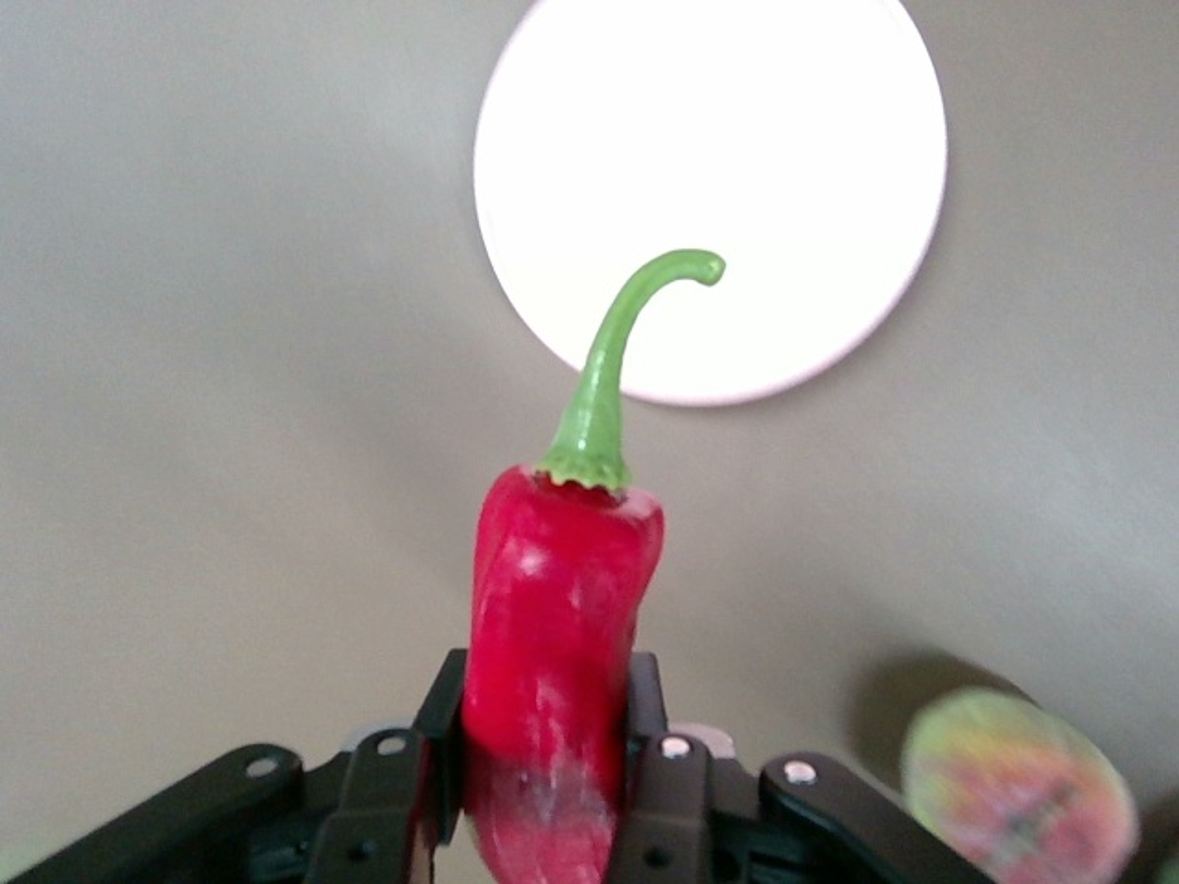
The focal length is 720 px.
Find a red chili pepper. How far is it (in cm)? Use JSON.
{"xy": [551, 645], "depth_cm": 11.6}
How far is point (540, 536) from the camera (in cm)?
11.7
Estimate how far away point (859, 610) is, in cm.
33.1
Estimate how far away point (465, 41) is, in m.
0.341
